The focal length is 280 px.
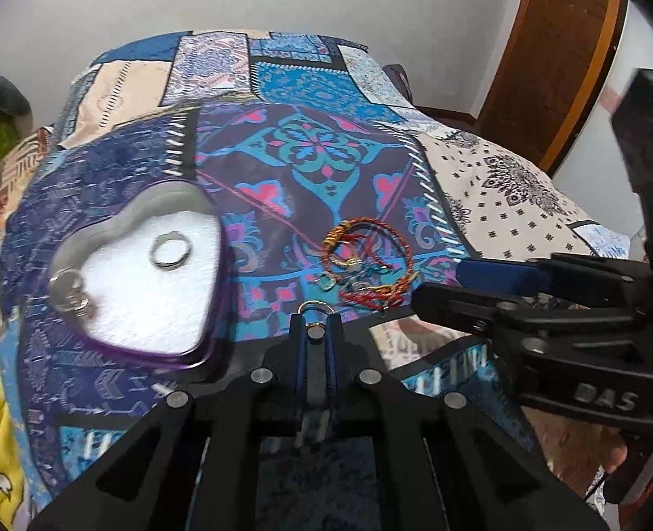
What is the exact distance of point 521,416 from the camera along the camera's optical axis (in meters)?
0.117

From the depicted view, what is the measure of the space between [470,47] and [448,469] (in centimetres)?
213.7

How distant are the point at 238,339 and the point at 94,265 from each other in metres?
0.087

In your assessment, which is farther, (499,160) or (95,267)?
(499,160)

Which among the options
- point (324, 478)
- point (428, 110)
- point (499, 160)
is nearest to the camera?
point (324, 478)

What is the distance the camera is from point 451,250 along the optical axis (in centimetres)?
19.8

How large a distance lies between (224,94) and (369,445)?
1.638ft

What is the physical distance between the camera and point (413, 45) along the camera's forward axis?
3.867 ft

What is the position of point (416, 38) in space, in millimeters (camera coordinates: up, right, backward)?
(1322, 546, -1135)

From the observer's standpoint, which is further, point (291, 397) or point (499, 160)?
point (499, 160)

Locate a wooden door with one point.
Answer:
(553,56)

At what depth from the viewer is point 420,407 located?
0.067m

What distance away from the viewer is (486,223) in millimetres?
204

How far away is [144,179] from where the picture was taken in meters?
0.161

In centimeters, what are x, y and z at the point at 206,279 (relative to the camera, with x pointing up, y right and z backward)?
(-0.6, -5.0, -10.7)

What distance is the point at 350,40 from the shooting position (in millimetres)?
1090

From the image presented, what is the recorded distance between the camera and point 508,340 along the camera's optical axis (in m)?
0.070

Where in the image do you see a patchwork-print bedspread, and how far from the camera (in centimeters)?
(308,144), 19.6 centimeters

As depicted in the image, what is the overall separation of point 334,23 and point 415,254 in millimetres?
1443
